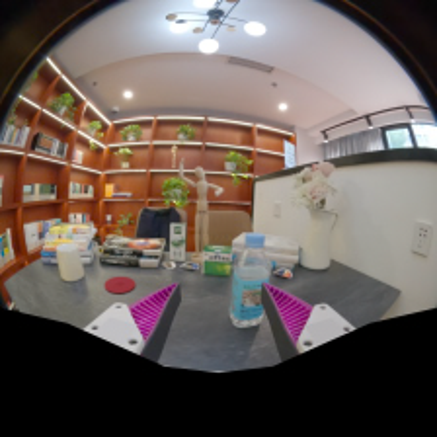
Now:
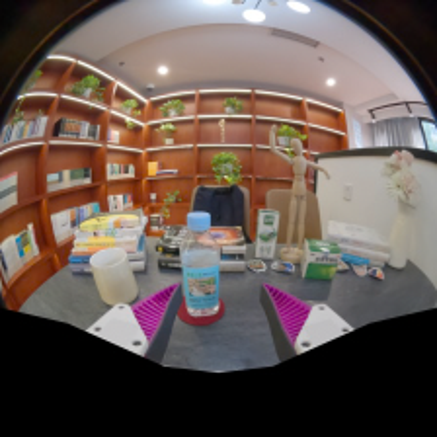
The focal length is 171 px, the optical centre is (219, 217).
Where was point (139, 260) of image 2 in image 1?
[87, 256]
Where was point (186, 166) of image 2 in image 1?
[139, 190]
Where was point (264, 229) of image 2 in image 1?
[174, 237]
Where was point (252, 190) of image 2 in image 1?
hidden
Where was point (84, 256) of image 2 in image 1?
[51, 251]
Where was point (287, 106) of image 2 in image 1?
[238, 132]
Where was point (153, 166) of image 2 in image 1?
[109, 188]
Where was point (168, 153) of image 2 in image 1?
[124, 176]
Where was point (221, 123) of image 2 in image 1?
[173, 149]
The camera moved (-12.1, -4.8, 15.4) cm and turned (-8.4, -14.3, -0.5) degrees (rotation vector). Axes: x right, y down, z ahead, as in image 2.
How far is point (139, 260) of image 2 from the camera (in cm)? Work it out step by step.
Same point in image 1: (87, 256)
Lens distortion: too large to triangulate
Estimated depth ≈ 38.3 cm
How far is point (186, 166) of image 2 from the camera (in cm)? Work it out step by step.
Same point in image 1: (139, 190)
Lens distortion: too large to triangulate
Estimated depth ≈ 237.1 cm
